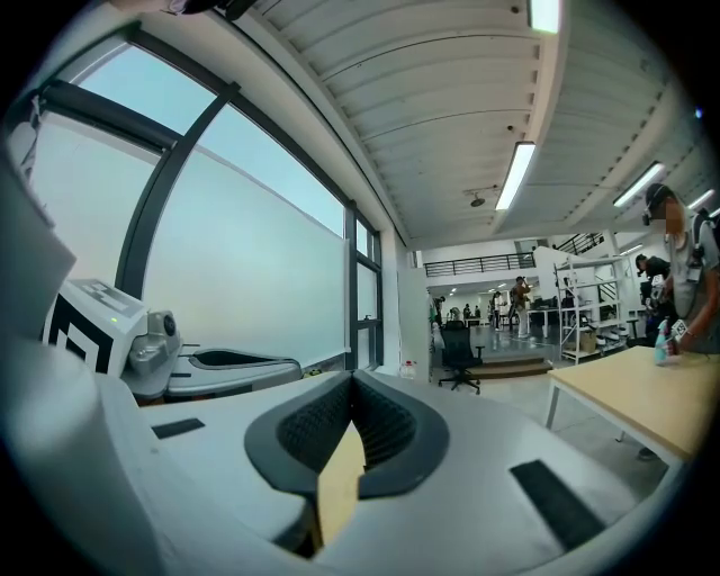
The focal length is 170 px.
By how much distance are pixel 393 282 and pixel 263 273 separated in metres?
1.921

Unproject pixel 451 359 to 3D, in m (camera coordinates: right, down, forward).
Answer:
(1.401, 1.058, 2.171)

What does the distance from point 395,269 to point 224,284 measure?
2224mm

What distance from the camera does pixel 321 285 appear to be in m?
1.470

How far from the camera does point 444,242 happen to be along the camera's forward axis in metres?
3.248

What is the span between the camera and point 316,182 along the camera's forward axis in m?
1.541

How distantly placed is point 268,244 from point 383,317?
6.324 ft

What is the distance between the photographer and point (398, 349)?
90.77 inches

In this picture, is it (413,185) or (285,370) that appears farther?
(413,185)

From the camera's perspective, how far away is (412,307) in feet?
7.751

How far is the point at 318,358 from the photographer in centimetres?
134.2

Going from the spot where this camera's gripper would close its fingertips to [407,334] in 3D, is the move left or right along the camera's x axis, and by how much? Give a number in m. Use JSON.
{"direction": "right", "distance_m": 0.749}

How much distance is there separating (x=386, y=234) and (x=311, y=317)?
1.995m

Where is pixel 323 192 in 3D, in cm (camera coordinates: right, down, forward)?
(-34.0, -99.2, 162.9)

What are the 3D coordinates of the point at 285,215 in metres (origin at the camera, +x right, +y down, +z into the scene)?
(-0.528, -0.538, 1.159)

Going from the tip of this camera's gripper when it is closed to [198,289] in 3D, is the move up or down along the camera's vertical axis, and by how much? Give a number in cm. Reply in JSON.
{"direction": "up", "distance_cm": 4.1}

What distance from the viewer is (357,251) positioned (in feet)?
6.345

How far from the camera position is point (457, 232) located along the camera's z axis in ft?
10.142

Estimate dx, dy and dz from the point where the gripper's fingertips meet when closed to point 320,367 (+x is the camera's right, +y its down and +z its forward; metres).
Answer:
(-0.303, 0.644, 1.265)

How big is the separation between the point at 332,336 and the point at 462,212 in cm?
285.2

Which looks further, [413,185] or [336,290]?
[413,185]

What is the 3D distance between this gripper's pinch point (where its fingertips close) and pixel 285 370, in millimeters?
53

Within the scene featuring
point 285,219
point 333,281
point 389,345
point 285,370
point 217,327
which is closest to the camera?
point 285,370

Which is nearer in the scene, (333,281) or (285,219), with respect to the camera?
(285,219)

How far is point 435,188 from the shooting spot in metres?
2.013

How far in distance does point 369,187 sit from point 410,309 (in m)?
1.724

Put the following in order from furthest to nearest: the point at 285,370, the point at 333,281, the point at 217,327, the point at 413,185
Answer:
1. the point at 413,185
2. the point at 333,281
3. the point at 217,327
4. the point at 285,370
